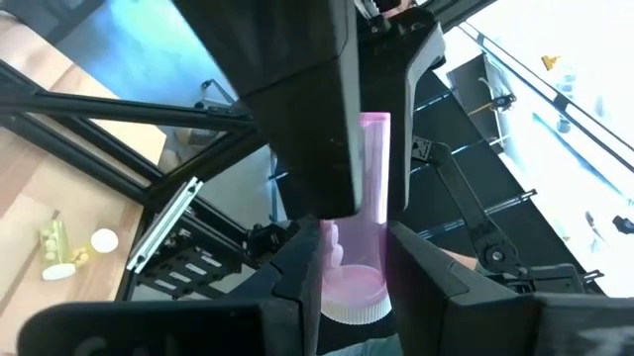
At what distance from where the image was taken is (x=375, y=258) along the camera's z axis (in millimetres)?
96

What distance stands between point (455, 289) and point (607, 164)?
11.095 ft

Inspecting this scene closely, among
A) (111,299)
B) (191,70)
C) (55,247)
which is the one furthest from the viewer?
(191,70)

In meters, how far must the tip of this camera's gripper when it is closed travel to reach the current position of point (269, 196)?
2.691

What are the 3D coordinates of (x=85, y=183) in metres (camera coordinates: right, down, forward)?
(-0.327, 0.003, 0.442)

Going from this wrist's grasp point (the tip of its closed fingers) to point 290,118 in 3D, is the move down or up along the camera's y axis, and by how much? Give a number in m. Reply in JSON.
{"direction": "up", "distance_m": 0.033}

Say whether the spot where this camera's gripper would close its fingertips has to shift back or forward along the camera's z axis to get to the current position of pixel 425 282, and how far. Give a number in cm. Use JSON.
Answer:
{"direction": "back", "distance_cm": 4.1}

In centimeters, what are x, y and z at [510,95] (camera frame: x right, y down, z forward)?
(194.1, -87.8, 324.1)

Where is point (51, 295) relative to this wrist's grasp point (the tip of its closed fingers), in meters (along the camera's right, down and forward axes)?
(-0.301, 0.104, 0.233)

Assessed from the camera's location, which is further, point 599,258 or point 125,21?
point 599,258

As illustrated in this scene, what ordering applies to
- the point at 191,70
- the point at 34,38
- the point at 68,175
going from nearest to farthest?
the point at 68,175
the point at 34,38
the point at 191,70

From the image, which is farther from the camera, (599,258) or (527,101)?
(527,101)

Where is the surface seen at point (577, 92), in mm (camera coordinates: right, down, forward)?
(2242, -778, 2768)

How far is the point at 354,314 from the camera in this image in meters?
0.098

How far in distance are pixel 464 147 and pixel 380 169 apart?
252.7 centimetres

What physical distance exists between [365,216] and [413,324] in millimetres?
32

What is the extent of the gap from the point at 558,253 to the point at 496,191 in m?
0.501

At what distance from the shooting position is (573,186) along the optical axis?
276.5cm

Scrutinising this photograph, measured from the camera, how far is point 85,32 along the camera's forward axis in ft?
5.553

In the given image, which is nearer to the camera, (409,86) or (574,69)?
(409,86)

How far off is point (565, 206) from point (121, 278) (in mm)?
3397

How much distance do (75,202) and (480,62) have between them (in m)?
3.853

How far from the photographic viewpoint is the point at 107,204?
45.4 cm

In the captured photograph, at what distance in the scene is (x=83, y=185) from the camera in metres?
0.437

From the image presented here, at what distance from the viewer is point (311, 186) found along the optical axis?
0.080 metres

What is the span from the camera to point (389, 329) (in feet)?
6.349

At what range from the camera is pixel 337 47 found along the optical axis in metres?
0.064
